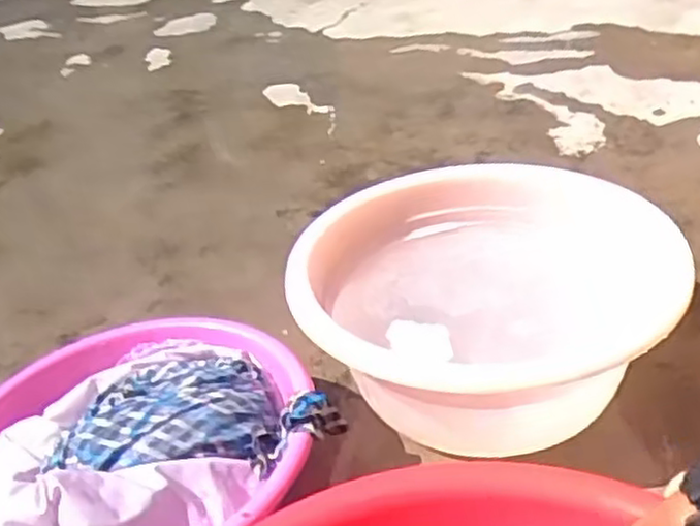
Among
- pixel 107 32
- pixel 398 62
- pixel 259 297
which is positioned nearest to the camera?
pixel 259 297

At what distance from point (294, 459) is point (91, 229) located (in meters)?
0.782

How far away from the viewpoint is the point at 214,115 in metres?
1.527

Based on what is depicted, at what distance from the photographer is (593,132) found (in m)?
1.348

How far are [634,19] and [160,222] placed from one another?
4.057 ft

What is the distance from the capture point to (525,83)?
5.115 ft

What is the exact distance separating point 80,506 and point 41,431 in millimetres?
178

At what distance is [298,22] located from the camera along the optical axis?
210.3cm

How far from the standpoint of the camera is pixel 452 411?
2.227 ft

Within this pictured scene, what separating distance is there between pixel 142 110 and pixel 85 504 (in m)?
1.287

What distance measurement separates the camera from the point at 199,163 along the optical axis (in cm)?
142.4

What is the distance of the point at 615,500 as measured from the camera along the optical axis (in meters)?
0.493

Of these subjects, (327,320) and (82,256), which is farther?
(82,256)

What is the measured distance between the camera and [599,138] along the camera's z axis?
4.320 ft

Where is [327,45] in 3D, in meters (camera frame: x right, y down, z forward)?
(-0.057, -0.554, 1.910)

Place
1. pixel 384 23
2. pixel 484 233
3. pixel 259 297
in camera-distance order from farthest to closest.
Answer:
pixel 384 23 > pixel 259 297 > pixel 484 233

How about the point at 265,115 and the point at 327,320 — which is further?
the point at 265,115

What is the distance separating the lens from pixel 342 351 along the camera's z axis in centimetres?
67.2

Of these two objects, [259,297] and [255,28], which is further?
[255,28]

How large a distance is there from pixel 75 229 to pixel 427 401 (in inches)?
33.24

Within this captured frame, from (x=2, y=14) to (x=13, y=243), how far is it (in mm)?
1687

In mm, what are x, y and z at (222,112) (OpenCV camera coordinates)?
(-262, -310, 1538)

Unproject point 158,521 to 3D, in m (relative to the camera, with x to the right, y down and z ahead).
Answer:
(-0.149, 0.201, 0.584)
